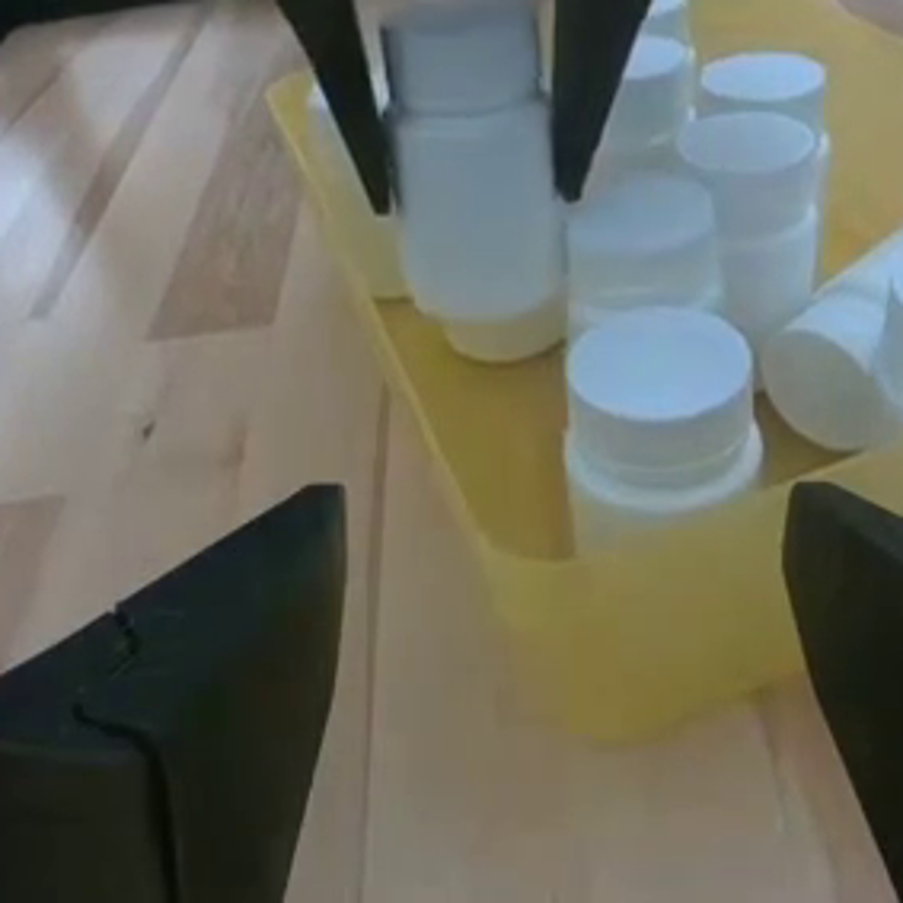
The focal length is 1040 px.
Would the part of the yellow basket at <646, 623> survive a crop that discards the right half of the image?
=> no
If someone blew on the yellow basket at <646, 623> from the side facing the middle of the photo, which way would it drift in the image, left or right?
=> right
